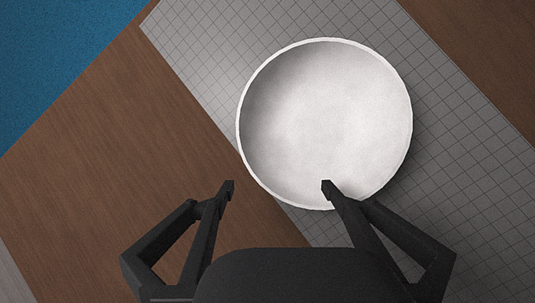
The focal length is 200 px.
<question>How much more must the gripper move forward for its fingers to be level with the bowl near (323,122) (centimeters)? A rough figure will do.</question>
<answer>approximately 6 cm</answer>
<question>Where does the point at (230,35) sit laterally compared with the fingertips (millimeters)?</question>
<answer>50 mm left</answer>
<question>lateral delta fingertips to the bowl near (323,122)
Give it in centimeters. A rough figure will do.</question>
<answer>5 cm right</answer>
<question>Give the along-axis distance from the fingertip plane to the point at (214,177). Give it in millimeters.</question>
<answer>approximately 76 mm</answer>
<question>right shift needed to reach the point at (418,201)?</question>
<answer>yep</answer>
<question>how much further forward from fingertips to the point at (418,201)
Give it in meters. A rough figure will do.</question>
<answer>approximately 0.03 m</answer>
